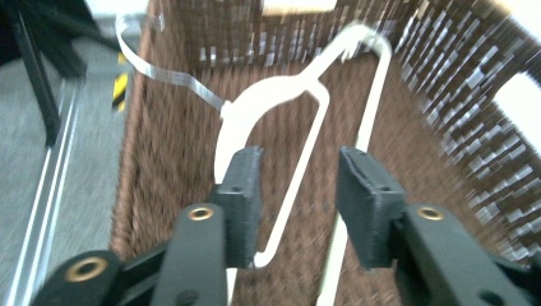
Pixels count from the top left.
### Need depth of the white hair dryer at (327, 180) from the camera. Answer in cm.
I can't tell, because I don't see any white hair dryer.

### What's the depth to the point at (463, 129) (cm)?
25.2 centimeters.

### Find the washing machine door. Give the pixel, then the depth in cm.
No washing machine door in view, so I can't say.

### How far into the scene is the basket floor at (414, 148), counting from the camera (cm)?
27.3 centimeters.

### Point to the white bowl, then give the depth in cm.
I don't see any white bowl in this image.

